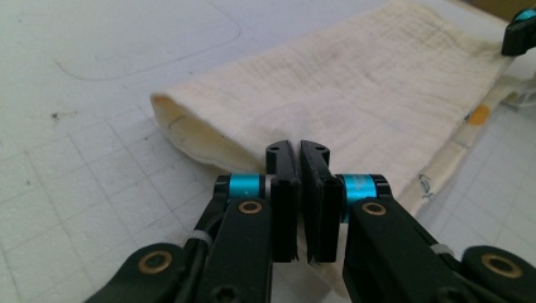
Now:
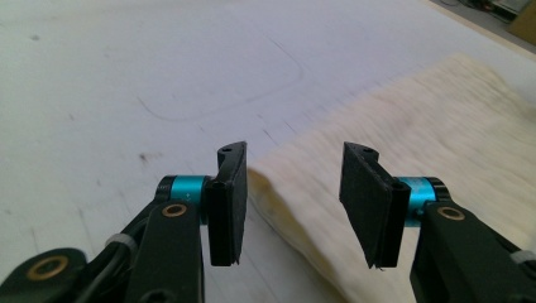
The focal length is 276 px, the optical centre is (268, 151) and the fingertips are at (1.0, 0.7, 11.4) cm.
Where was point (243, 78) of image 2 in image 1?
[175, 39]
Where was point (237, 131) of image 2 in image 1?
[164, 88]
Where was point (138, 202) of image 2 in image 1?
[46, 160]
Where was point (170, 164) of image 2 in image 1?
[86, 121]
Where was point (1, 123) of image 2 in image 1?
out of view
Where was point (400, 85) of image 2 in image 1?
[332, 26]
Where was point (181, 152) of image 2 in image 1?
[100, 109]
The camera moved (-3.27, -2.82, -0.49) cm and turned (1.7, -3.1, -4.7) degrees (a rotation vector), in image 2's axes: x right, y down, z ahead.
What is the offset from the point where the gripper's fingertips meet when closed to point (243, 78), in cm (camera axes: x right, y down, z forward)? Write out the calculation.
In image 1: (175, 39)
Lens distortion: small
Corrected for the turn = (175, 39) rotated by (-1.7, 3.1, 4.7) degrees = (201, 44)
Parallax in x = 201 − 243 = -42 px
Pixels from centre = 201 − 268 = -67 px
Depth = (focal length × move right − pixels from centre × move ahead) / parallax = (276 × (-3.27) − (-67) × (-0.49)) / (-42) = (-902.52 − 32.83) / (-42) = -935.35 / (-42) = 22.3 cm
Right of the camera = (x − centre x) × depth / focal length = (243 − 268) × 22.3 / 276 = -2.0 cm
Down from the camera = (y − centre y) × depth / focal length = (78 − 151) × 22.3 / 276 = -5.9 cm
From the fingertips = (right, down, depth) − fingertips = (-2.0, -5.9, 22.3) − (1.0, 0.7, 11.4) = (-3.0, -6.6, 10.9) cm
Would the fingertips close on that exact spot? no
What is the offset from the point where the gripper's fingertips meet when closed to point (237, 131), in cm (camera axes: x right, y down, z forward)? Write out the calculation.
In image 1: (164, 88)
Lens distortion: small
Corrected for the turn = (164, 88) rotated by (-1.7, 3.1, 4.7) degrees = (186, 90)
Parallax in x = 186 − 237 = -51 px
Pixels from centre = 186 − 268 = -82 px
Depth = (focal length × move right − pixels from centre × move ahead) / parallax = (276 × (-3.27) − (-82) × (-0.49)) / (-51) = (-902.52 − 40.18) / (-51) = -942.7 / (-51) = 18.5 cm
Right of the camera = (x − centre x) × depth / focal length = (237 − 268) × 18.5 / 276 = -2.1 cm
Down from the camera = (y − centre y) × depth / focal length = (131 − 151) × 18.5 / 276 = -1.3 cm
From the fingertips = (right, down, depth) − fingertips = (-2.1, -1.3, 18.5) − (1.0, 0.7, 11.4) = (-3.1, -2.0, 7.1) cm
Would the fingertips close on that exact spot? no
